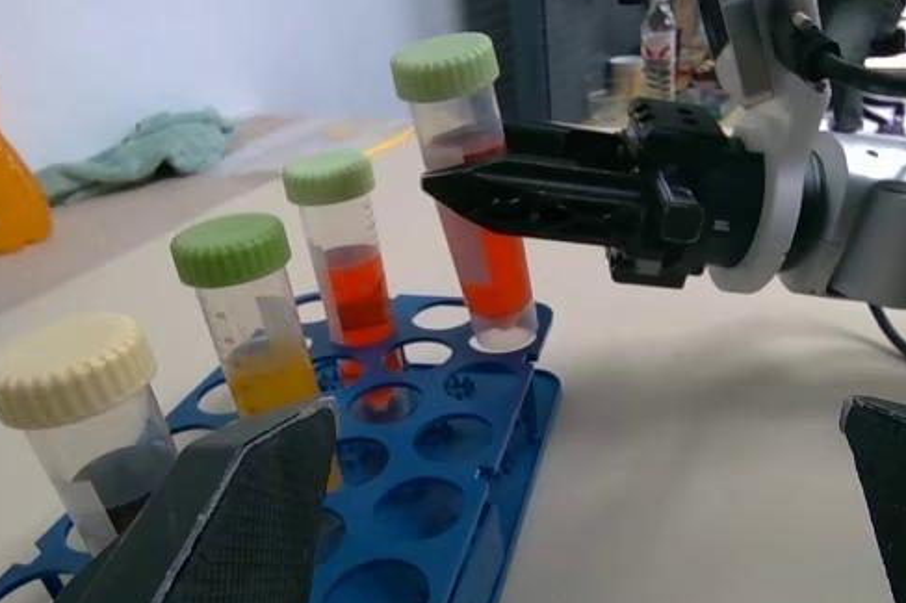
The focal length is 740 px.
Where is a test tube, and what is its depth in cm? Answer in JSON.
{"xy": [69, 383], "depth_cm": 16.4}
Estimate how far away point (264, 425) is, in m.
0.085
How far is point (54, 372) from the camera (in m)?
0.163
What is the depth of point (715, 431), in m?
0.306
